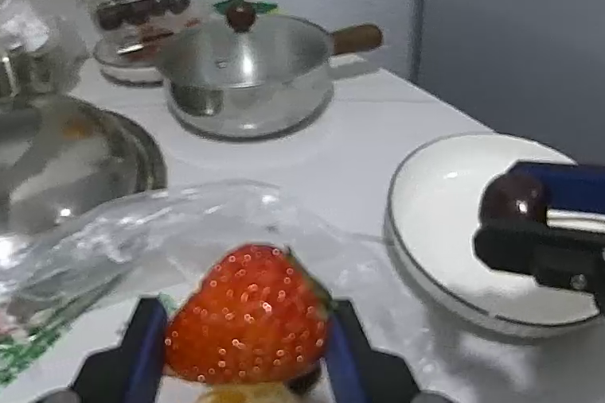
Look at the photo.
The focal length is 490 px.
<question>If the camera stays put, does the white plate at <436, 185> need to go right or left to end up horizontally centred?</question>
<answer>left</answer>
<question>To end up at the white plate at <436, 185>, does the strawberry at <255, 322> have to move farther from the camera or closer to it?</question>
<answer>farther</answer>
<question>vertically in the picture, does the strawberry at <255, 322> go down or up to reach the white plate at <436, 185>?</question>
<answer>up</answer>
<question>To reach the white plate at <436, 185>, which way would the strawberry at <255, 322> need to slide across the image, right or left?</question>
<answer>right</answer>
